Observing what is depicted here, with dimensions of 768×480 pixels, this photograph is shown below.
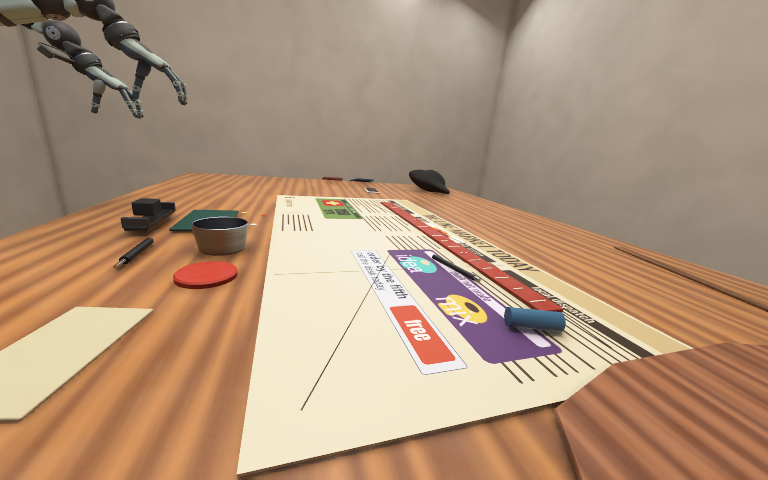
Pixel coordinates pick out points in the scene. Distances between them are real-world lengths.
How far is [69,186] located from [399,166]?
2877 millimetres

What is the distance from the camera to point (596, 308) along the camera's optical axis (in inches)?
21.60

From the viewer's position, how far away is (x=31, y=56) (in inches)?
84.89

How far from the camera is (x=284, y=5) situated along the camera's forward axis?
2.500 metres

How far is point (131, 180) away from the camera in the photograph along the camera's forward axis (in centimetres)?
256.1

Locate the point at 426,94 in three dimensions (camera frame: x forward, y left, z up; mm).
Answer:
(3076, -438, 1498)

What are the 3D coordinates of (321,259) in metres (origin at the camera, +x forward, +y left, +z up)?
(0.655, 0.137, -0.043)

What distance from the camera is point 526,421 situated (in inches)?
11.94

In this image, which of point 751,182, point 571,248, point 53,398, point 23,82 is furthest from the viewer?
point 23,82

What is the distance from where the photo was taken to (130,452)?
0.240 metres

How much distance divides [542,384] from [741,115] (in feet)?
7.202

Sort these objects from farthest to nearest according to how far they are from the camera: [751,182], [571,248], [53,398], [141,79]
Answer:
1. [751,182]
2. [571,248]
3. [141,79]
4. [53,398]

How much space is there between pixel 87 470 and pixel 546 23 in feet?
11.994

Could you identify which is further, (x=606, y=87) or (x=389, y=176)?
(x=389, y=176)

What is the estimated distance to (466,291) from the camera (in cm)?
56.7

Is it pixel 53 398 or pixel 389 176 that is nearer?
pixel 53 398

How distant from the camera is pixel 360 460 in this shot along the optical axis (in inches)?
9.87

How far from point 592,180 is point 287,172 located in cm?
262.2

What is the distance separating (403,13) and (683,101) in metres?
2.286

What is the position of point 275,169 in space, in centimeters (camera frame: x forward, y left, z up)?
(287.1, 104.3, 67.8)

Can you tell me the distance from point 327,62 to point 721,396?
122.64 inches

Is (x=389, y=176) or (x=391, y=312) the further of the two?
(x=389, y=176)

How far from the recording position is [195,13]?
2.349m
